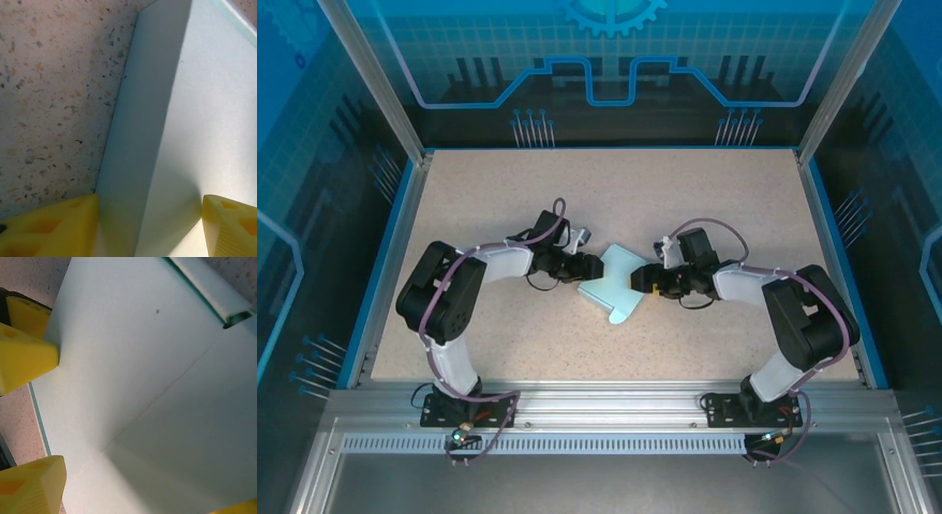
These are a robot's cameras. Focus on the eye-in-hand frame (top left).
Query: What's the distance between the gripper's fingertips and the box located at 201,123? Answer in millimeters. No need to be exact.
Result: Distance is 42 mm.
